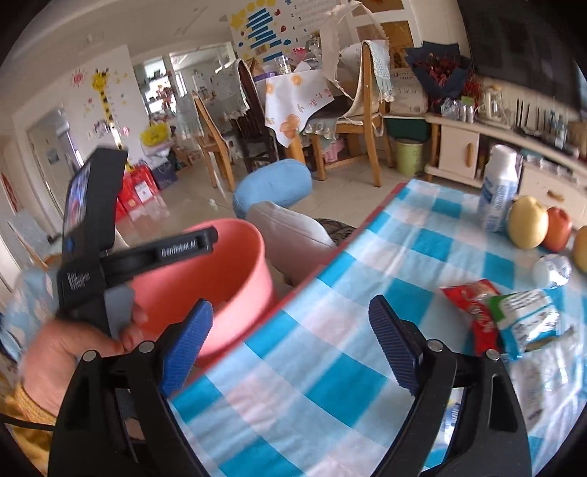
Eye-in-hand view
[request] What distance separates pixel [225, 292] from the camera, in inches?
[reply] approximately 16.1 in
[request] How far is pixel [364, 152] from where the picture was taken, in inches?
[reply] approximately 67.5 in
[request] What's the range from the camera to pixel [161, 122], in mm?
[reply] approximately 2415 mm
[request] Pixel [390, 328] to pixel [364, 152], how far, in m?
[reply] approximately 1.893 m
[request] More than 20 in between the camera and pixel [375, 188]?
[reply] yes
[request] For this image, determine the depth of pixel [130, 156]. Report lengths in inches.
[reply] approximately 91.5 in
